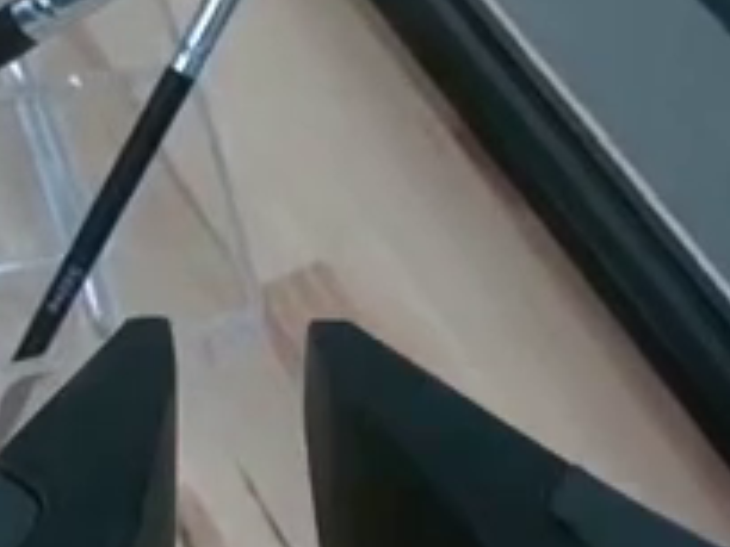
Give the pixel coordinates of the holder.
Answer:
(19,98)

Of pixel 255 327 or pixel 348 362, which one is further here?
pixel 255 327

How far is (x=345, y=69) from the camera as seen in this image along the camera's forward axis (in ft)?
1.19

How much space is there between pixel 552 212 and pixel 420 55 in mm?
64

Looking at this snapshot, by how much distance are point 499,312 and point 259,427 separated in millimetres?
82

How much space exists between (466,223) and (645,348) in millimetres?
59

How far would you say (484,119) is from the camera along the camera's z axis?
0.36 meters

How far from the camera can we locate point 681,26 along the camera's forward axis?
5.976 feet

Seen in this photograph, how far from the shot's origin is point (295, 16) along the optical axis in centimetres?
36.5

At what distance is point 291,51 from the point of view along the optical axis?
35.7 cm

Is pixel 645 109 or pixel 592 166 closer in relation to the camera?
pixel 592 166

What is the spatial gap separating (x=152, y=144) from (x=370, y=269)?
0.11 m

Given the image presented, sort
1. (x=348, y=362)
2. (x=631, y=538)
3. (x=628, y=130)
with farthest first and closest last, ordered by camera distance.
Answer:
1. (x=628, y=130)
2. (x=348, y=362)
3. (x=631, y=538)

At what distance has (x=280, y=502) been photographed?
28.3 centimetres

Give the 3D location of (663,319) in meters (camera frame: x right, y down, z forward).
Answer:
(0.079, 0.012, 0.343)

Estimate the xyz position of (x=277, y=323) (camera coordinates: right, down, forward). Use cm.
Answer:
(-2.4, 1.3, 30.7)

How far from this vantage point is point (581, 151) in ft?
1.17

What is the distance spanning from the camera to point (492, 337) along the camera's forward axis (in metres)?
0.33
